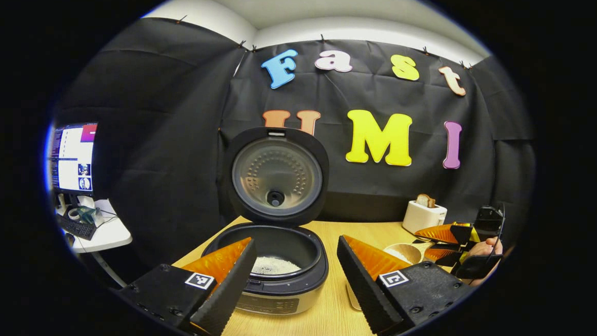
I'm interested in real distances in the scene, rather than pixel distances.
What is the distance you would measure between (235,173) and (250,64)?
40.30 inches

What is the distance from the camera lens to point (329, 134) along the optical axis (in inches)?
29.61

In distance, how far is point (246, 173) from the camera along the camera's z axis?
12.59 inches

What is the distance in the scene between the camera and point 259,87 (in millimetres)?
858

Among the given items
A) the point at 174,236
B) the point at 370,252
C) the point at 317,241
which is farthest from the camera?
the point at 174,236

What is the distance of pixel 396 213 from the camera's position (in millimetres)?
704

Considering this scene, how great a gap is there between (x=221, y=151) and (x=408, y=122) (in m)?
1.005

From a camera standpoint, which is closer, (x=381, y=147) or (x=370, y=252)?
(x=370, y=252)

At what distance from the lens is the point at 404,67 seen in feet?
2.003

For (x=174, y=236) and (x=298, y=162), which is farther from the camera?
(x=174, y=236)

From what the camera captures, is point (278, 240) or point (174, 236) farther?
point (174, 236)

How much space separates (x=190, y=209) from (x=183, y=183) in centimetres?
16.4

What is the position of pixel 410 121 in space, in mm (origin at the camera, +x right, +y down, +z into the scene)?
(547, -264, 635)

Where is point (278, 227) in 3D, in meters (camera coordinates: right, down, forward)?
(-0.044, 0.144, 0.326)

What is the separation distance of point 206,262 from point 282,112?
83.3cm

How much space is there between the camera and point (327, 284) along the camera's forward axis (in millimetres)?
286

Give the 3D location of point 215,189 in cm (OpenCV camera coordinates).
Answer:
(-48.4, 13.6, 85.2)

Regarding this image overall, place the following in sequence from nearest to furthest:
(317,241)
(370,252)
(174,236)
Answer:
(370,252)
(317,241)
(174,236)

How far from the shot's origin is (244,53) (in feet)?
2.958

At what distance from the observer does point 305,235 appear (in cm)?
30.5

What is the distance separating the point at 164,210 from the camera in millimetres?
595

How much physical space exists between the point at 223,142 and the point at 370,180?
80.6 cm

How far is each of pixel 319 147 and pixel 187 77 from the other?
90.3 centimetres
